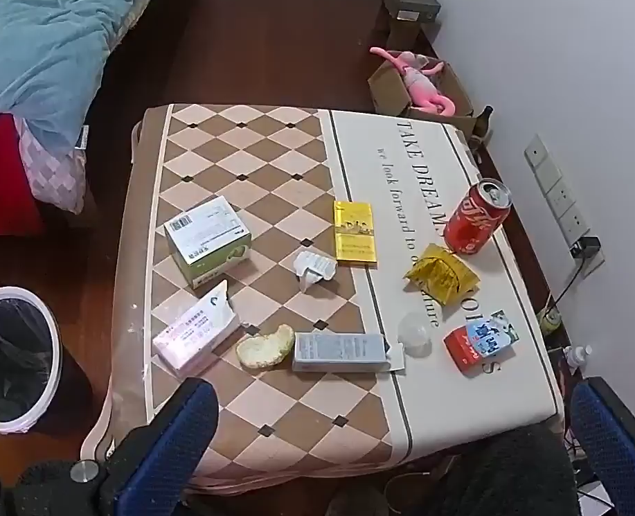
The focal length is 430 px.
How much farther than the point at <606, 203> is the point at <490, 77> from the camera in centimeters? By about 45.7 cm.
Length of the straight line joining the table at <280, 430> and the point at <237, 22> in centimeters? Around 181.0 cm, point to point.
Work out whether the point at <122, 120> or the table at <280, 430> is the more distant one. The point at <122, 120> is the more distant one.
Given 400 cm, is the point at <237, 22> nearer the camera than that? Reply YES or NO. YES
Is it the point at <112, 282> or the point at <149, 405> that's farther from the camera? The point at <112, 282> lies farther out.
Estimate depth: the point at <161, 339>. I need it in centimeters. Somewhere near 43.8 cm.
